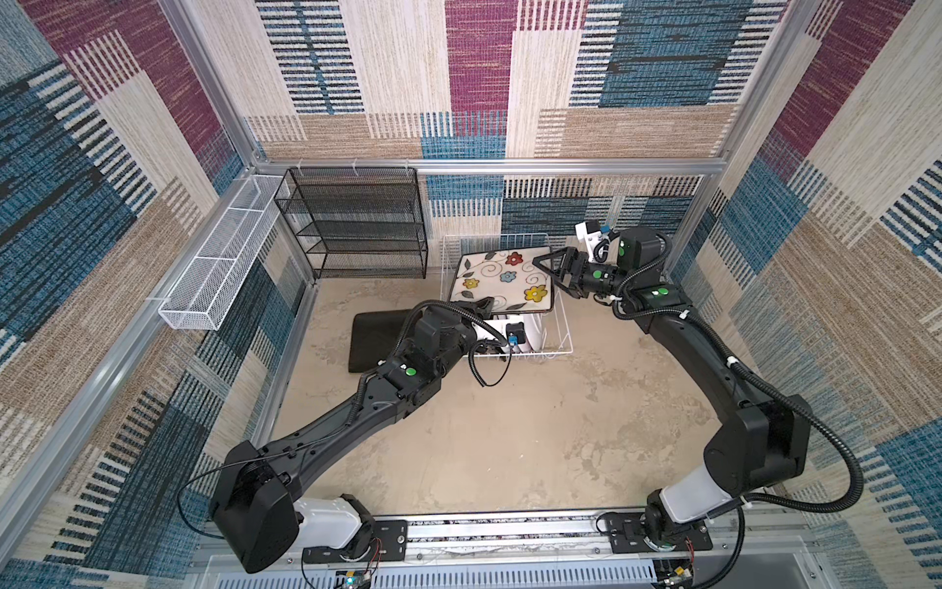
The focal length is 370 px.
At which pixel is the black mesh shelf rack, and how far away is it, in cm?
(349, 222), 112.5 cm
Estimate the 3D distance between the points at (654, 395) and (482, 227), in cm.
67.1
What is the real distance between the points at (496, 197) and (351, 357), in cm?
60.1
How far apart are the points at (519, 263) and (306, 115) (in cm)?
60.4
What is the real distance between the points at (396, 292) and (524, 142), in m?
0.577
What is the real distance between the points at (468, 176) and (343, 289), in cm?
54.7
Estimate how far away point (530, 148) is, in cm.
95.0
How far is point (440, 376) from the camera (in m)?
0.577
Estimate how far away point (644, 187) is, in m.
1.047
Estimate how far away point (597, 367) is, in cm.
100.0
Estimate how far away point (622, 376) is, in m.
0.981
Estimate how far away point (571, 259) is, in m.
0.687
